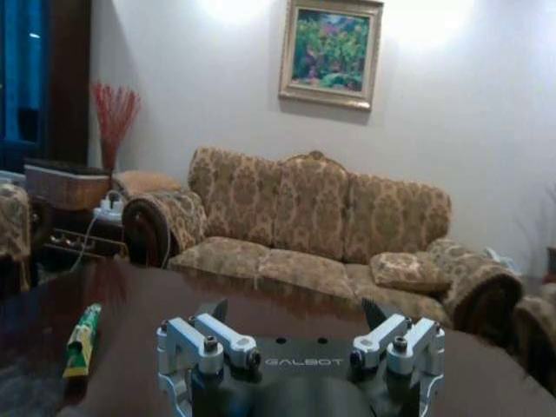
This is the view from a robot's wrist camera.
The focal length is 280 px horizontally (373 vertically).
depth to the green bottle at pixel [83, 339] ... 0.66 m
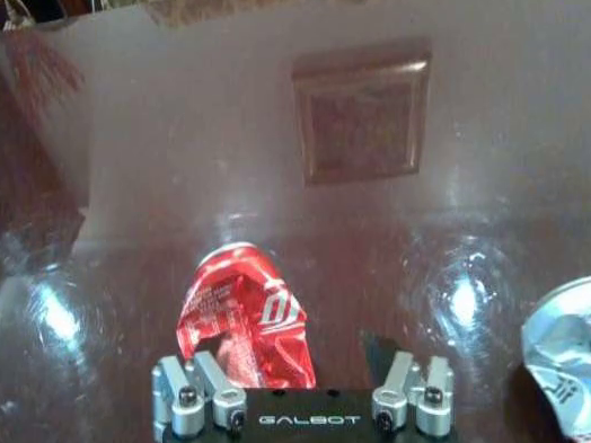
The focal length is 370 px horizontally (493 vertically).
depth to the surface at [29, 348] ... 0.26 m
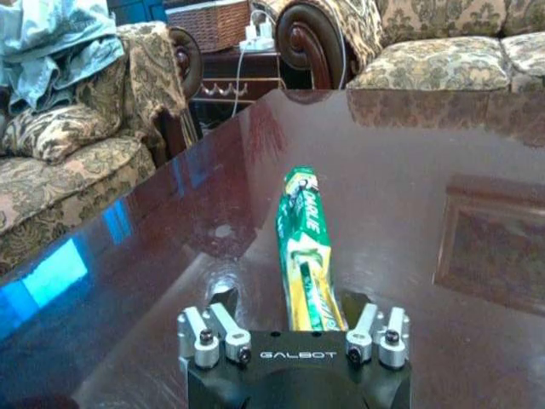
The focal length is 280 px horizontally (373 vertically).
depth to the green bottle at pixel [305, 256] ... 0.23 m
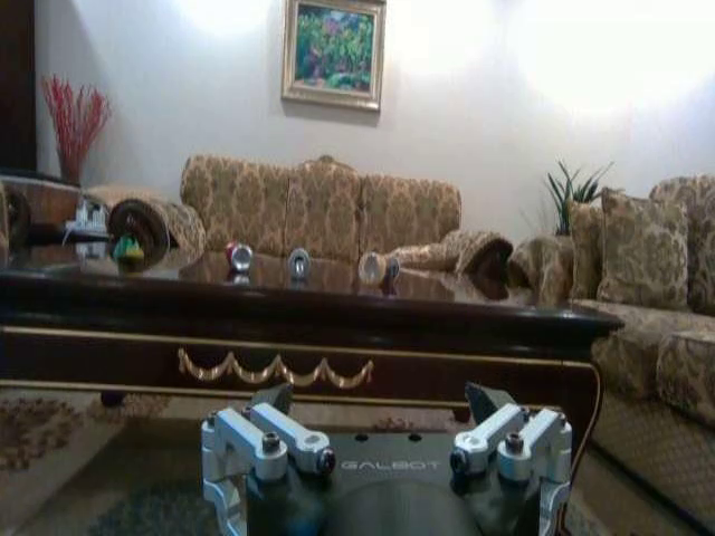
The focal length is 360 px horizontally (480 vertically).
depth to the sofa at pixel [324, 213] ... 2.66 m
